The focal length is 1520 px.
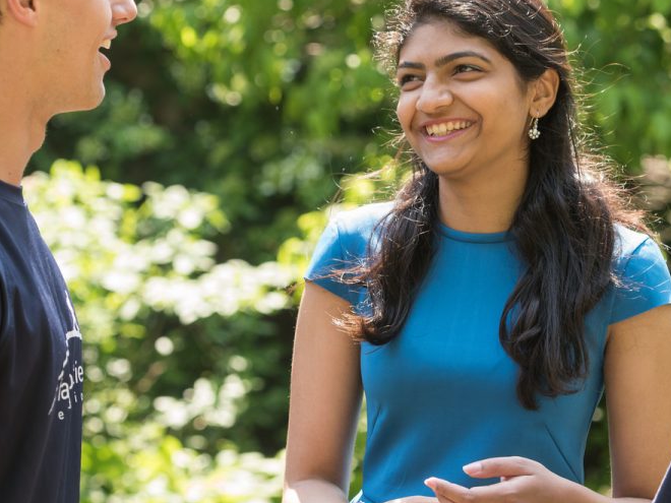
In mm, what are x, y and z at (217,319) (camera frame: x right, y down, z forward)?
(-755, 435, 9760)

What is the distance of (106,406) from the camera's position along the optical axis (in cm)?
835

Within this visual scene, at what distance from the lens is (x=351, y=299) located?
275cm

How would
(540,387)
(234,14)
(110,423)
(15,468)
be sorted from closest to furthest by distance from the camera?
(15,468), (540,387), (234,14), (110,423)

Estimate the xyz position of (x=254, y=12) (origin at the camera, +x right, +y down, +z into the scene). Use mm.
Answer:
(-354, -1050, 6685)

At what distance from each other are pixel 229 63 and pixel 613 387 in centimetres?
463

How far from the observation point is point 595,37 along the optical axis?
5.80 meters

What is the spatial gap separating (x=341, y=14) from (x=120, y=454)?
273 cm

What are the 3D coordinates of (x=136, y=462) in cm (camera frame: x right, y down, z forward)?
(-106, 113, 822)

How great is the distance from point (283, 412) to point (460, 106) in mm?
7351

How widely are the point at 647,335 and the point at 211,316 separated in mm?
7191

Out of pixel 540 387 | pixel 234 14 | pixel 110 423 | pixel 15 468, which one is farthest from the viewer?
pixel 110 423

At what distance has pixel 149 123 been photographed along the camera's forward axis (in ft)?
37.3

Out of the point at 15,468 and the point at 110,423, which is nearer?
the point at 15,468

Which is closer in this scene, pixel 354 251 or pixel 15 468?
pixel 15 468

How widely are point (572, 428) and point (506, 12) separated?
761 mm

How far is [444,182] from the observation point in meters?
2.83

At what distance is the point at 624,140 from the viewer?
6143 mm

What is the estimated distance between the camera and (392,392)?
8.68ft

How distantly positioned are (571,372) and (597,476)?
5935mm

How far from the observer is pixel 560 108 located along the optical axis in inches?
114

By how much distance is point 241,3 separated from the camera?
671cm

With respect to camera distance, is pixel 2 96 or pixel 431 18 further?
pixel 431 18
